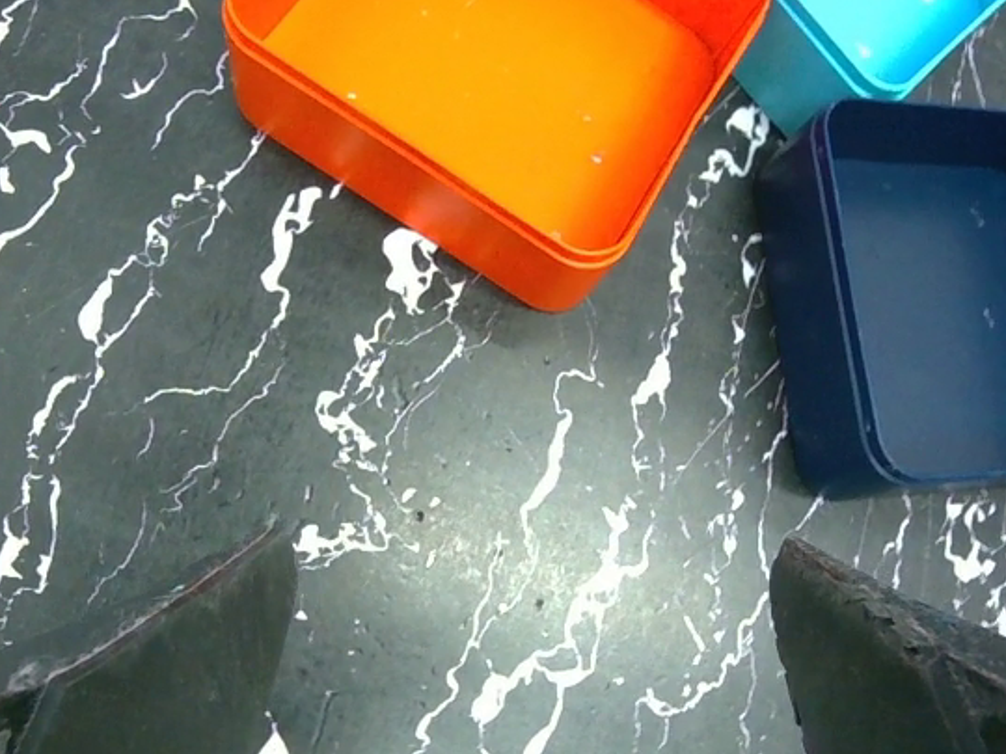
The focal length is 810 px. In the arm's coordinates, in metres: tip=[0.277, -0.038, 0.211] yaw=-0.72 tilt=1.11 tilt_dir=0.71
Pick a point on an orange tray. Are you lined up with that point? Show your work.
Orange tray: at (496, 110)
Where the gripper would land if lowered straight down: (402, 589)
Gap right in the picture: about 0.034 m
Gap up in the picture: about 0.225 m
Picture right, in the arm's axes = (cos(yaw), sin(yaw)) = (cos(-0.72), sin(-0.72)) = (0.752, -0.659)
Picture up, in the arm's axes = (-sin(yaw), cos(yaw)) = (0.659, 0.752)
Move = gap right * picture right + gap up * picture up = 0.034 * (0.752, -0.659) + 0.225 * (0.659, 0.752) = (0.174, 0.147) m
New position = tip + move = (0.277, -0.038) + (0.174, 0.147) = (0.451, 0.109) m
Distance to move = sqrt(0.174^2 + 0.147^2) = 0.228 m
Lined up (within 0.02 m)? 0.228 >= 0.02, so no
